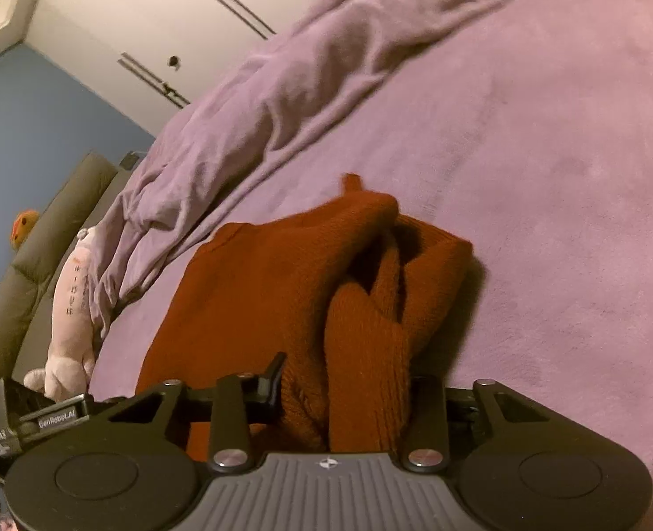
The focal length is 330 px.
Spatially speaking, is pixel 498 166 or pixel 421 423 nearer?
pixel 421 423

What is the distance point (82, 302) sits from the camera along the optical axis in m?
0.772

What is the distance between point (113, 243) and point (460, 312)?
0.845 meters

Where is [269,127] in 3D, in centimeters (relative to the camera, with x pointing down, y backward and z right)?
(-17.9, -39.7, -7.3)

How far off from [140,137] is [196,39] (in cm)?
86.9

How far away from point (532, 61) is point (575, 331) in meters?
0.187

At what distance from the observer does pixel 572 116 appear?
0.115m

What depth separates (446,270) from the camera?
10.6 centimetres

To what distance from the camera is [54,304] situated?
745 mm

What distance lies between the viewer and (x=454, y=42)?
261 mm

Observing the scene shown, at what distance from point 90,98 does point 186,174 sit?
2235 millimetres

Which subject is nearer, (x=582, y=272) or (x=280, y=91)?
(x=582, y=272)

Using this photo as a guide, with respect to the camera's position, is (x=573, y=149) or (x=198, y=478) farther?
(x=573, y=149)

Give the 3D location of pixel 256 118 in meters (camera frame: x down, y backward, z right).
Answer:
(-0.192, -0.394, -0.091)

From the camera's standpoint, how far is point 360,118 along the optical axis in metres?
0.313

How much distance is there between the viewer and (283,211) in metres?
0.304

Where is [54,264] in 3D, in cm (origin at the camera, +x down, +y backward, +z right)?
(-2.6, -116.9, -128.6)

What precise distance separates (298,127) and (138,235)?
53.1cm

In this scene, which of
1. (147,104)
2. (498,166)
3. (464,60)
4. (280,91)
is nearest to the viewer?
(498,166)

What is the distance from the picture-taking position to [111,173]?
154.7cm

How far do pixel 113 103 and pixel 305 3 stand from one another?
1.576m

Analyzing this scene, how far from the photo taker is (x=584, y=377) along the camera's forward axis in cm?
6.7

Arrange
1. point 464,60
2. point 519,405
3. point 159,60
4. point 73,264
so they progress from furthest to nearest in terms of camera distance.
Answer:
1. point 159,60
2. point 73,264
3. point 464,60
4. point 519,405
